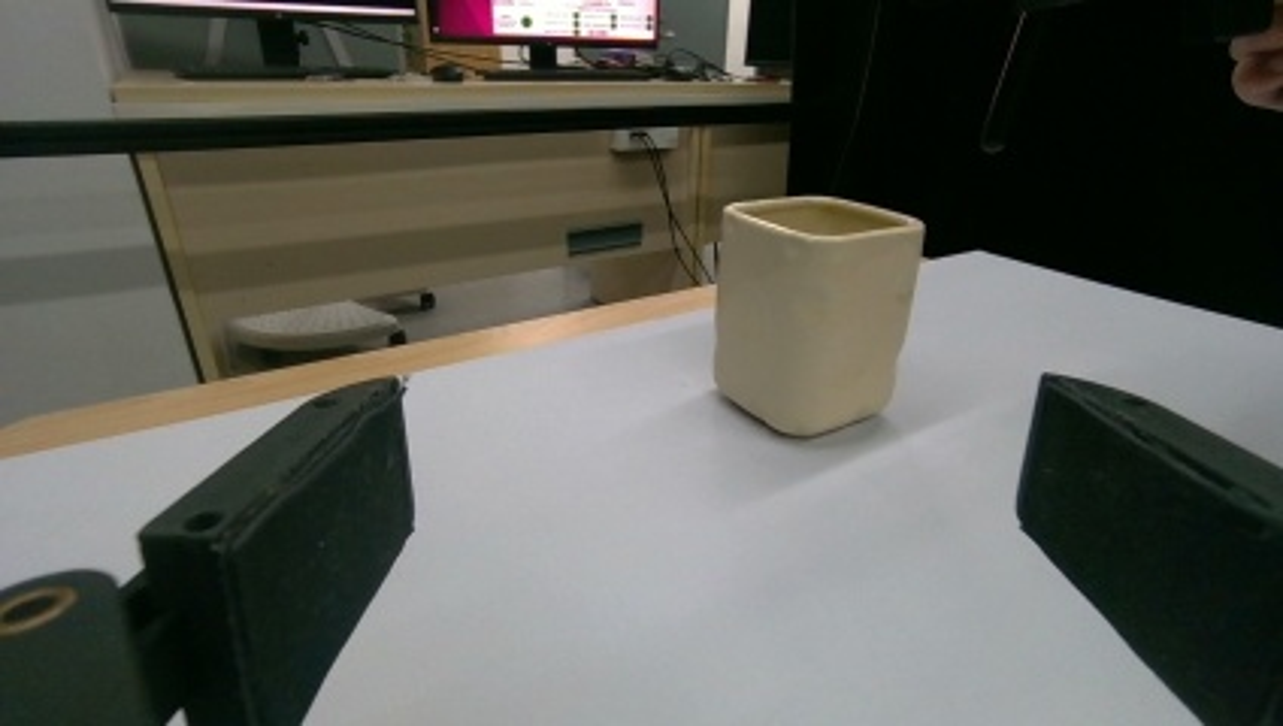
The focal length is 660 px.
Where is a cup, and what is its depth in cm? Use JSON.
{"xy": [818, 316], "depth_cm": 30.3}
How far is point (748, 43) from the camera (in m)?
2.587
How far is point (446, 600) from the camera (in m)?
0.236
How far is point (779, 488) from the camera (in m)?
0.301
